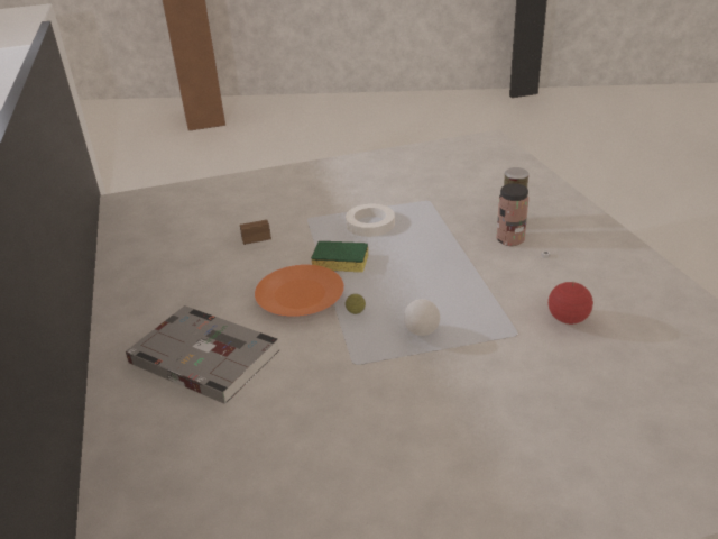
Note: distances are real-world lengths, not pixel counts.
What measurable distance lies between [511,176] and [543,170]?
362 millimetres

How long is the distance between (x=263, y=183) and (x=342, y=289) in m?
0.58

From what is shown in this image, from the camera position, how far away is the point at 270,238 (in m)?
1.57

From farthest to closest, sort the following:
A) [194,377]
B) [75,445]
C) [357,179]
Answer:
1. [357,179]
2. [194,377]
3. [75,445]

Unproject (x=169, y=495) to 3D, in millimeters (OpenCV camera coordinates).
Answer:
(-272, 325, 975)

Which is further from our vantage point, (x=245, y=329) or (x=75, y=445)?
(x=245, y=329)

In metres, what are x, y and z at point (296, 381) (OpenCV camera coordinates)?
(-0.107, 0.192, 1.164)

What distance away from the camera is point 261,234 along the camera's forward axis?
5.103 ft

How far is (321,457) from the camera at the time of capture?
3.348ft

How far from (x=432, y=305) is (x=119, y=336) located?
59.7 cm

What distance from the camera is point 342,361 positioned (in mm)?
1202

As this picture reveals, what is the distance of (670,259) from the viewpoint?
252.8 centimetres

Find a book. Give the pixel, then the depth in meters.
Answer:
[203,353], 1.197 meters

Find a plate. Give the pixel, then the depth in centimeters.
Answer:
(298, 290), 138.4 centimeters

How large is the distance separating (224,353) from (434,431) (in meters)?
0.40

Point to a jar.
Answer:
(512, 215)

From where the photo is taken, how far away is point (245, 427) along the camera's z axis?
108.0cm

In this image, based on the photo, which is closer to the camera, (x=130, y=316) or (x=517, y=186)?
(x=130, y=316)

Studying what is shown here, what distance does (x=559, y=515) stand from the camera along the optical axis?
915mm

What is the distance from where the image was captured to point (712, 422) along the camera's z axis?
1.04 metres
